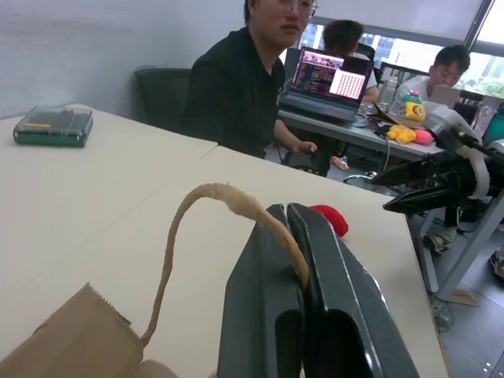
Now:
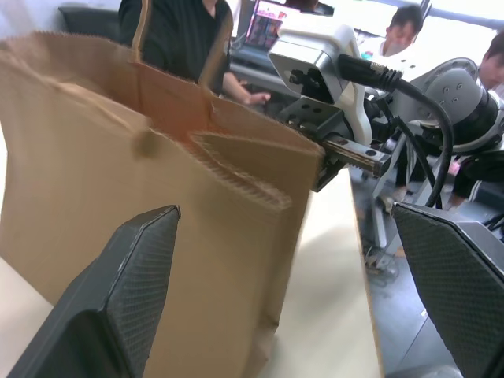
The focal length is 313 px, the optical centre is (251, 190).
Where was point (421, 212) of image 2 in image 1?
on the gripper
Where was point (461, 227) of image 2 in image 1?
on the gripper
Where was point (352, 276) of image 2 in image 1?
[424, 342]
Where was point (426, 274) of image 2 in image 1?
on the gripper
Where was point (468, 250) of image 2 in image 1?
on the gripper
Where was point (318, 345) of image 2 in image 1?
out of view
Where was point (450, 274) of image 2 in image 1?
on the gripper
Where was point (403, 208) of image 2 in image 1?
on the gripper
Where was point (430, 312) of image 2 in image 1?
on the gripper
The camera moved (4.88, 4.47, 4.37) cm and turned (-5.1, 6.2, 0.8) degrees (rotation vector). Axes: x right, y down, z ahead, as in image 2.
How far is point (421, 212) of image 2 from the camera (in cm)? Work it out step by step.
In image 1: it moves with the camera, so can't triangulate
Estimated depth ≈ 8.6 cm
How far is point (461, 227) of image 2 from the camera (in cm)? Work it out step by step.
In image 1: it moves with the camera, so can't triangulate
Estimated depth ≈ 7.1 cm
